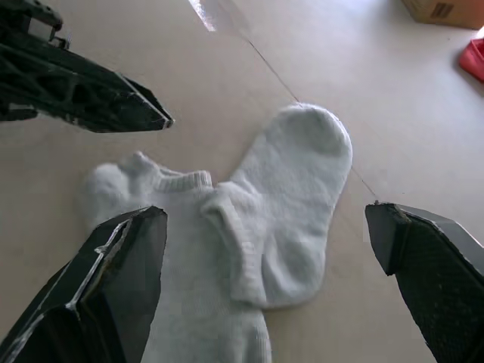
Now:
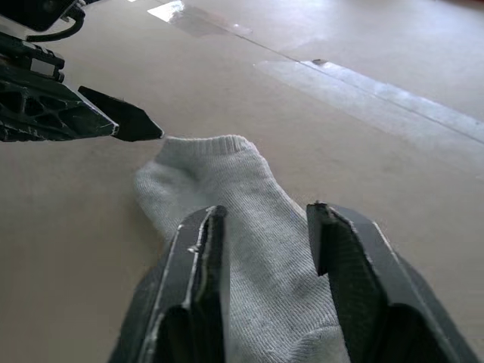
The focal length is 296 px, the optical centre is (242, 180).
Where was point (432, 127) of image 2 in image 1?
hidden
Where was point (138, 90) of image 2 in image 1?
hidden
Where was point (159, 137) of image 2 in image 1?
moved
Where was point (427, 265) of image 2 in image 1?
out of view
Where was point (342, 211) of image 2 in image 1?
on the gripper
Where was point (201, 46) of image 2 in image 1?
[208, 41]
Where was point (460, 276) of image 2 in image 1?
out of view
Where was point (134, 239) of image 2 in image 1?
hidden
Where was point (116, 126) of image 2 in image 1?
moved
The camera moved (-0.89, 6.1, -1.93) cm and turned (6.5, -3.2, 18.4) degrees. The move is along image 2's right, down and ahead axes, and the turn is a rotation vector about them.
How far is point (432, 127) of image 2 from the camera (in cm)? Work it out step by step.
Same point in image 1: hidden, so can't triangulate
Depth ≈ 20.0 cm
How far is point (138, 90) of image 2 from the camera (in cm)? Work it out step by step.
Same point in image 1: hidden, so can't triangulate
Depth ≈ 29.2 cm
